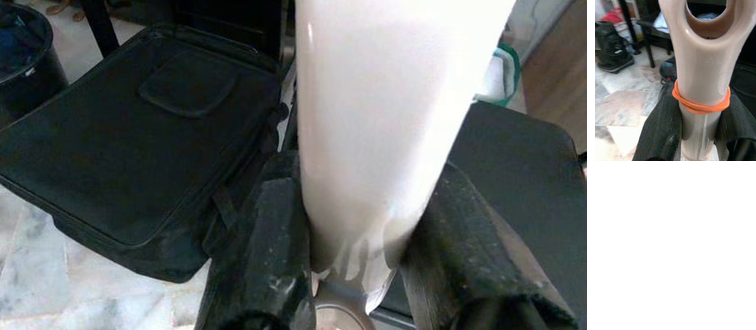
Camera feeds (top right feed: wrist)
distance from camera to the broom handle located at (702, 84) = 5.5 centimeters.
camera-to-spot at (637, 108) distance = 107.5 centimeters.
lens-to-spot at (729, 92) distance = 6.3 centimeters.
viewer distance to the spot at (619, 140) = 91.6 centimeters.
lens-to-spot at (623, 111) distance = 107.4 centimeters.
the spot at (606, 127) depth value = 99.1 centimeters.
the spot at (718, 109) distance from lens = 6.0 centimeters.
depth at the spot at (640, 116) = 102.4 centimeters.
